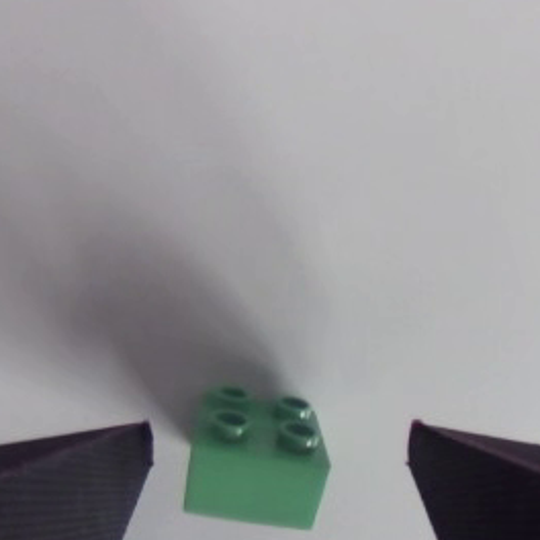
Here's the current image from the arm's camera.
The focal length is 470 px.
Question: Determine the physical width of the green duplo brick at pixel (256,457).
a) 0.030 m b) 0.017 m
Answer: a

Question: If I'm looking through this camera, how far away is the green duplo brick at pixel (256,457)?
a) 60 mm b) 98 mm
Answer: b

